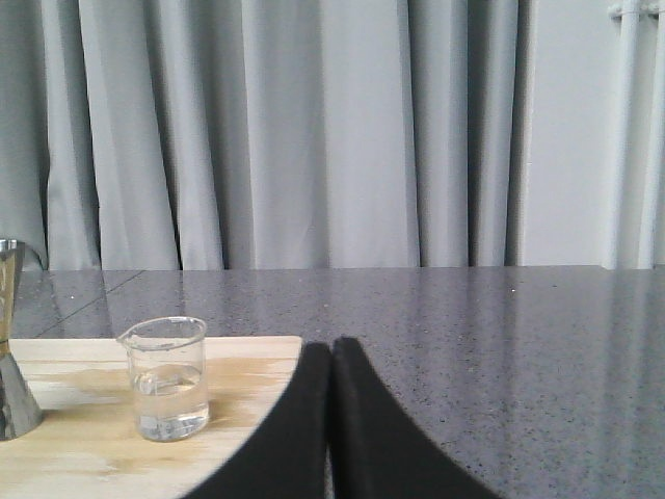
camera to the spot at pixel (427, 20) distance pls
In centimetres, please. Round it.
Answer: Around 70cm
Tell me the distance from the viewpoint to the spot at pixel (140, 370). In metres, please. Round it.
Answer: Around 0.29m
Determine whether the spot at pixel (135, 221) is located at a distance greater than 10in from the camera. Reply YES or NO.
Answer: YES
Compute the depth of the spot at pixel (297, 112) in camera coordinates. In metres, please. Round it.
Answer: Around 0.74m
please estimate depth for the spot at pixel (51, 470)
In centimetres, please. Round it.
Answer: Around 28cm
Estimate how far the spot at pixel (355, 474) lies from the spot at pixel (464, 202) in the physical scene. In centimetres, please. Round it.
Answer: Around 71cm
